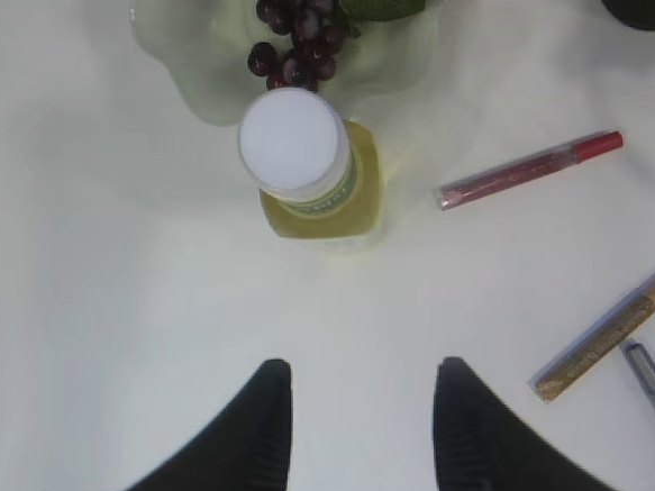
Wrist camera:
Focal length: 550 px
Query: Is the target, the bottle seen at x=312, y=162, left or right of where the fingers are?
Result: left
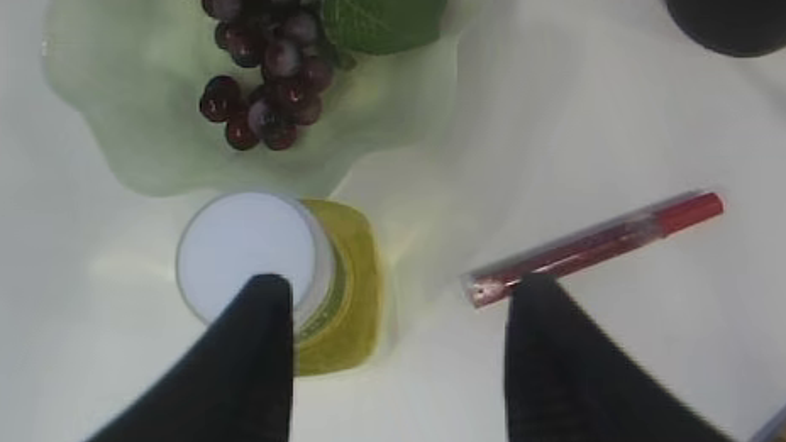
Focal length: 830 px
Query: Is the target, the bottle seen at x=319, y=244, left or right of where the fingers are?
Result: left
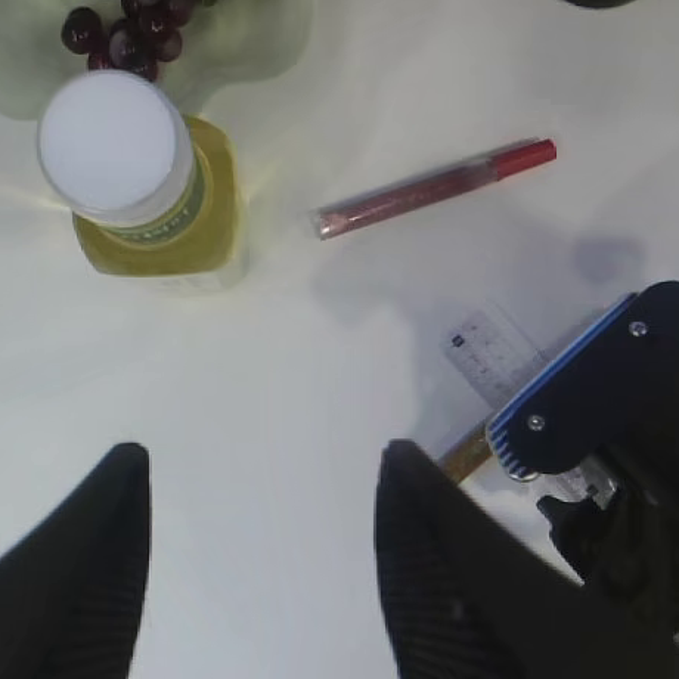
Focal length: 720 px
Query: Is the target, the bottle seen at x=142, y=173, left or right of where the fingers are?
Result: left
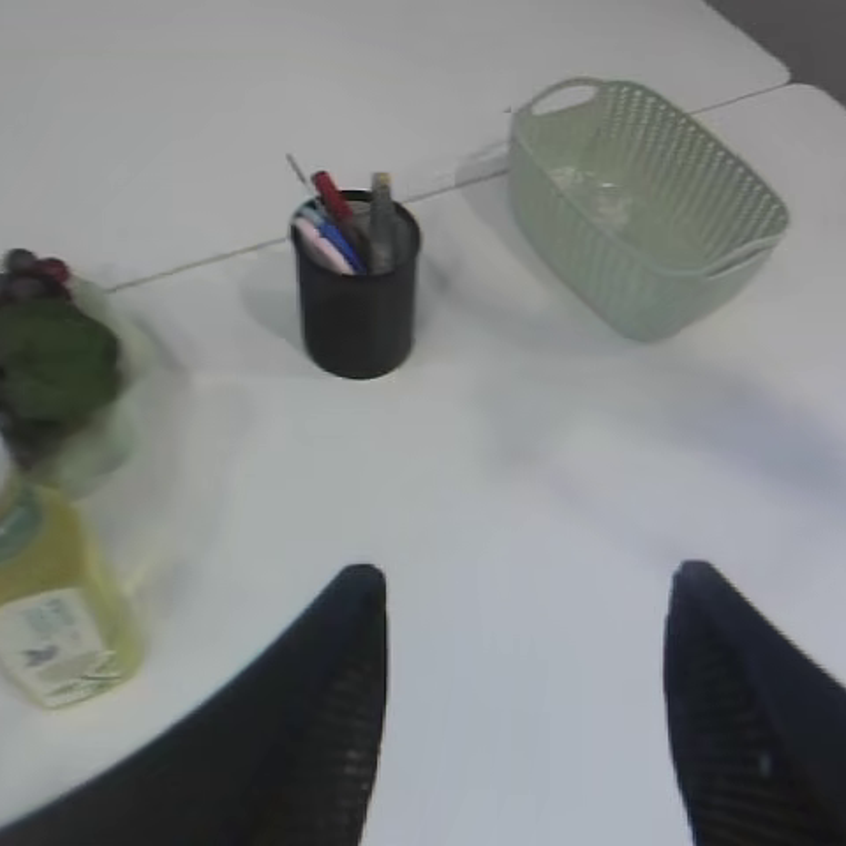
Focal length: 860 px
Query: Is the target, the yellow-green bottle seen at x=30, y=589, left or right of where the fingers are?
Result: left
